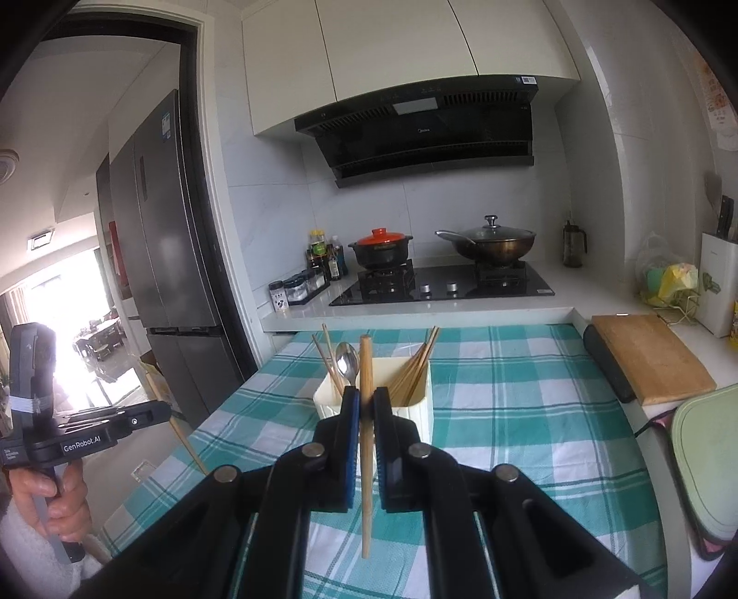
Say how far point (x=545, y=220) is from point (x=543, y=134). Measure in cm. I'd say 41.0cm.
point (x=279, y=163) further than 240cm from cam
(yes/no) No
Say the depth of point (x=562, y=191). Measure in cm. Estimated at 94.3cm.
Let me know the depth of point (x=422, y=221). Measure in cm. About 123.9cm from the camera.
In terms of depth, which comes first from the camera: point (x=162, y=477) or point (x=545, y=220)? Point (x=162, y=477).
